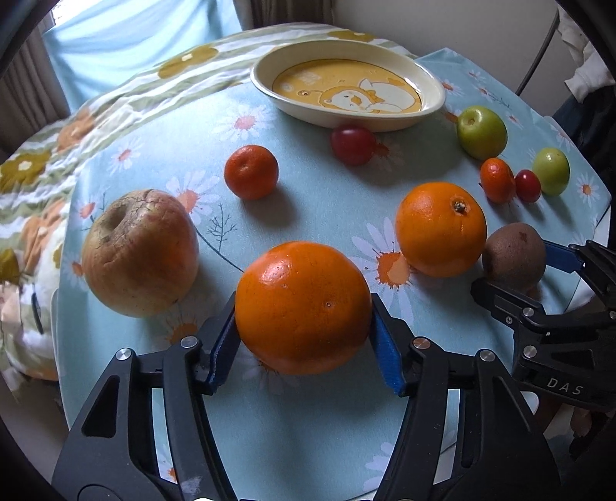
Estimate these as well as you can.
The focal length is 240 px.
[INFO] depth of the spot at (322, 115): 159 mm
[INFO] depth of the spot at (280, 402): 105 mm
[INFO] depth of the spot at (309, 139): 188 mm
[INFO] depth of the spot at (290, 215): 156 mm
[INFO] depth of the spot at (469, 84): 265 mm
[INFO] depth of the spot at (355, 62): 249 mm
